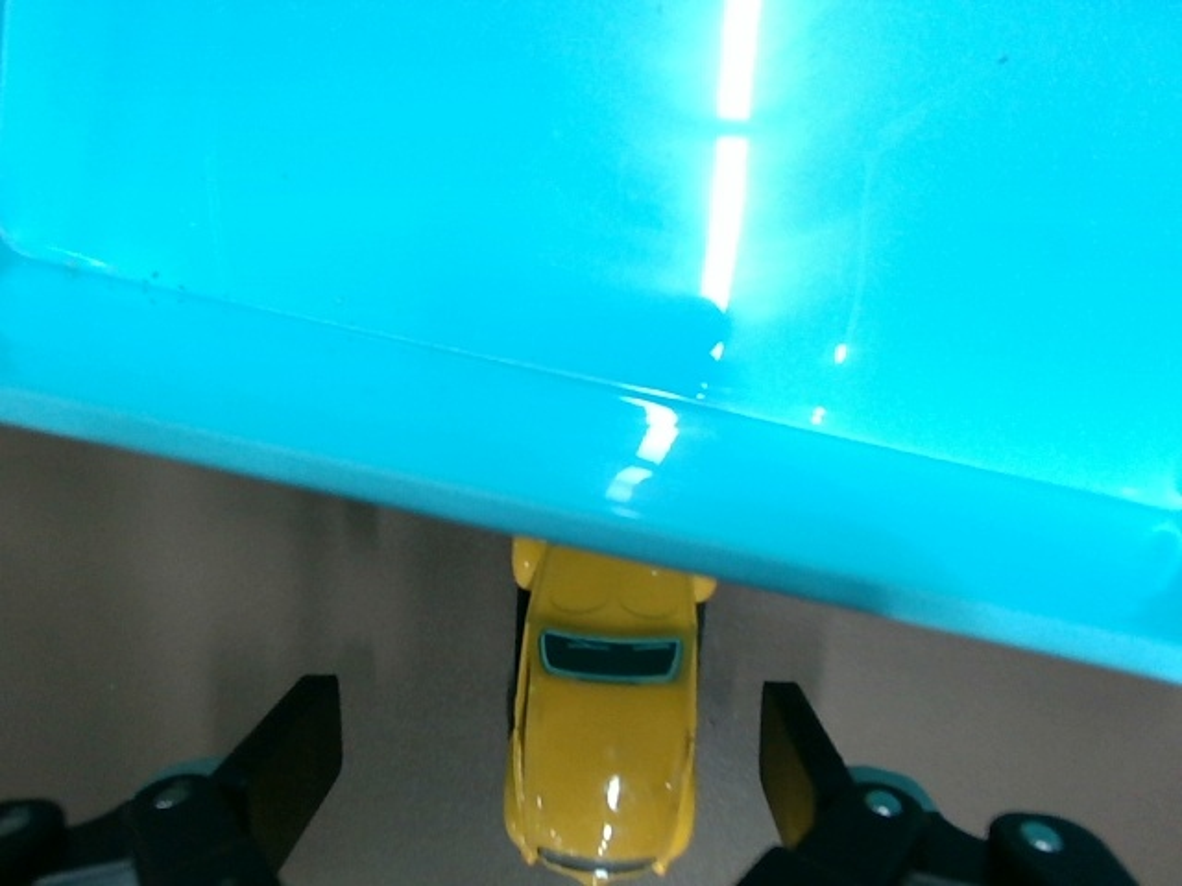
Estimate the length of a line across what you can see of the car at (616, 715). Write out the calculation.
Real size ≈ 3.9 cm
Opposite edges: (512, 706), (694, 723)
Size in pixels = sqrt((694 - 512)^2 + (723 - 706)^2) = 183 px
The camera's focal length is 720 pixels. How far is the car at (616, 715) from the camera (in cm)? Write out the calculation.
Depth = focal length * real size / size in pixels = 720 * 3.9 / 183 = 15.3 cm
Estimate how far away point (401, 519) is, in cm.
18.2
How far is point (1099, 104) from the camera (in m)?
0.16
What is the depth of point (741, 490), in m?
0.11
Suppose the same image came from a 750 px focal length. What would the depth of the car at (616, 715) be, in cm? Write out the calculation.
Depth = focal length * real size / size in pixels = 750 * 3.9 / 183 = 16.0 cm
